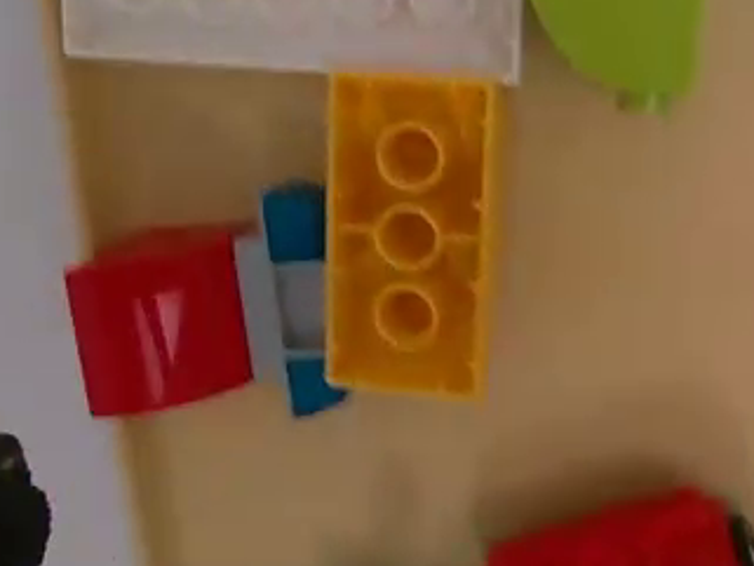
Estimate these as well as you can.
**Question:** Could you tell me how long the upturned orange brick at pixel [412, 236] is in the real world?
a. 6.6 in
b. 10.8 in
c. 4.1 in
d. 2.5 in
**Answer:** d. 2.5 in

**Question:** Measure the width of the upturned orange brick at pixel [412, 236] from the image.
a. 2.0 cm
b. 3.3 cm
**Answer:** b. 3.3 cm

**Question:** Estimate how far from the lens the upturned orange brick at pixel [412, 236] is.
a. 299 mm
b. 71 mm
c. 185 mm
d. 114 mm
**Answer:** c. 185 mm

